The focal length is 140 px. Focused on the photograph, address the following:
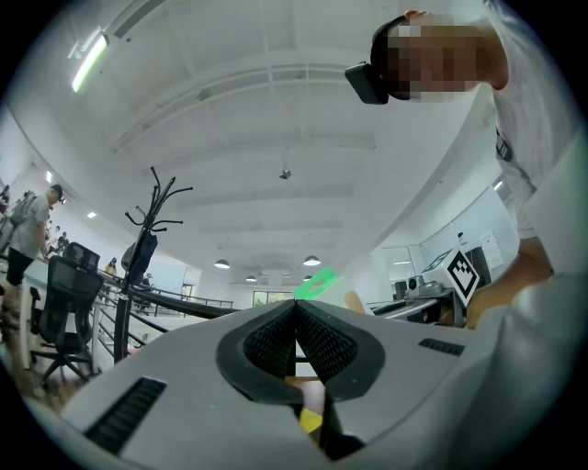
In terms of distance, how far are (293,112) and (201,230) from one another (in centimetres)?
533.6

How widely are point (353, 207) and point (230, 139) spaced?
387.3 cm

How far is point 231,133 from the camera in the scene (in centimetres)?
227.8

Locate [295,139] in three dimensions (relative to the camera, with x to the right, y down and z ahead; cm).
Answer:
(0.9, -195.8, 251.6)

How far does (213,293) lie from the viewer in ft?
18.414

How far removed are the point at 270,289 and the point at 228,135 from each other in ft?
21.616

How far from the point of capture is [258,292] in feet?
22.590

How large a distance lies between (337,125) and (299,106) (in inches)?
32.20

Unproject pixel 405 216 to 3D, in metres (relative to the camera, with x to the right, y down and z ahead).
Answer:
(2.136, -0.374, 2.261)

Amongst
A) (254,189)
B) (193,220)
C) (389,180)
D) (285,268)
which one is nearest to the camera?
(389,180)

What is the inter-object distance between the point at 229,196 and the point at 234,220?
1095 millimetres

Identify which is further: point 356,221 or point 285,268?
point 285,268

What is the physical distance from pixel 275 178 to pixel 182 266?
5.817 m

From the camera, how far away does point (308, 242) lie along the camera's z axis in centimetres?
584.8

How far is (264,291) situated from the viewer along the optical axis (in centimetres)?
680.7

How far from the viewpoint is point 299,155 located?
2827 millimetres

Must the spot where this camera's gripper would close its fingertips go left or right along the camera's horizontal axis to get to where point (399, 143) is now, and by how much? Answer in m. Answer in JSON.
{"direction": "right", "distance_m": 1.826}

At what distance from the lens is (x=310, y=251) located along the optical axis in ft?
20.315

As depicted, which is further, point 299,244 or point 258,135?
point 299,244

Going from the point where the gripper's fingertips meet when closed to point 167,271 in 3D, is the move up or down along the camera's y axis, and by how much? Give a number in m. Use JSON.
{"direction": "down", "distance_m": 1.475}

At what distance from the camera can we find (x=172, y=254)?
180.92 inches

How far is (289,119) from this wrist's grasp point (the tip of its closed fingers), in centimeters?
300.5

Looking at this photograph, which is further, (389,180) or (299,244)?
(299,244)

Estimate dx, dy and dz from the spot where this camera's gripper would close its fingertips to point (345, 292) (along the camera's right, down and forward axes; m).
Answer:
(0.060, 0.022, 0.061)

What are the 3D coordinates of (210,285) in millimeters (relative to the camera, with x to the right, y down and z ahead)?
(-3889, 2343, 5668)

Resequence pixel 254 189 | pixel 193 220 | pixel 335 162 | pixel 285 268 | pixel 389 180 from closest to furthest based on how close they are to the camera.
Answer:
pixel 389 180, pixel 335 162, pixel 254 189, pixel 193 220, pixel 285 268

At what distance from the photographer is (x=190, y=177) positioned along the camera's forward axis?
10.080 ft
